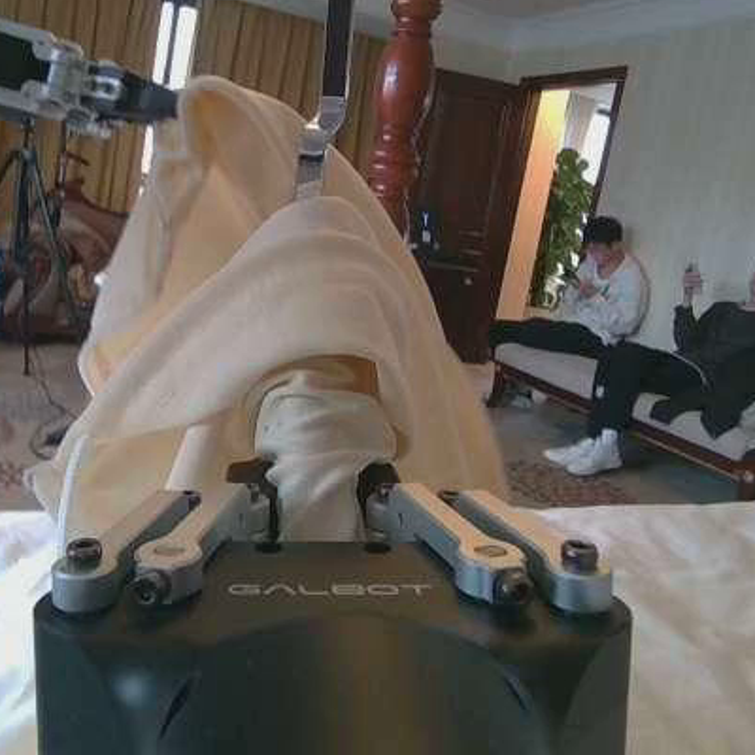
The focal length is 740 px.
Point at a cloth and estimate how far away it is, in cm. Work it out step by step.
Pixel: (614, 312)
Endpoints: (591, 329), (631, 254)
Apparent size = √((631 − 591)² + (329 − 254)²) = 85 px
True size ≈ 47.0 cm
Distance = focal length × true size / apparent size = 740 × 47.0 / 85 = 409.2 cm
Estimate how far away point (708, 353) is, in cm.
339.9
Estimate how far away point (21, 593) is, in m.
0.642
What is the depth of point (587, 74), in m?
4.684
